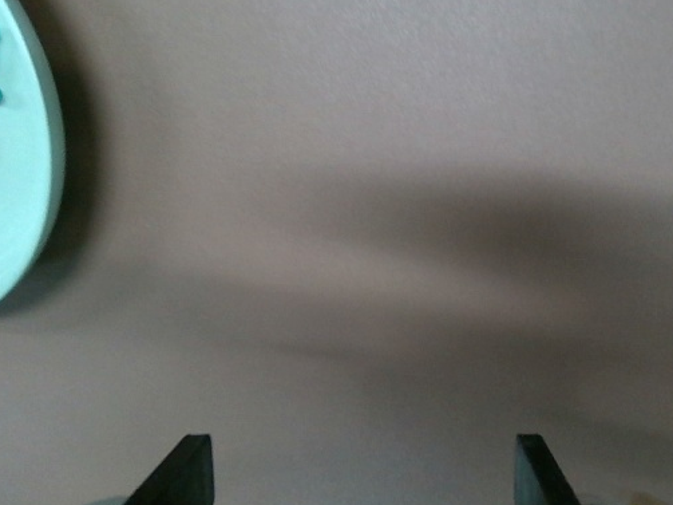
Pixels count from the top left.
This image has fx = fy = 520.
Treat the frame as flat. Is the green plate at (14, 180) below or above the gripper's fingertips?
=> The green plate at (14, 180) appears above the gripper's fingertips in the frame.
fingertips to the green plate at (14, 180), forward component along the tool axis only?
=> 7.3 cm.
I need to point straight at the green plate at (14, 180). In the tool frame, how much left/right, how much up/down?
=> You'd move 16.1 cm left and 8.7 cm up.
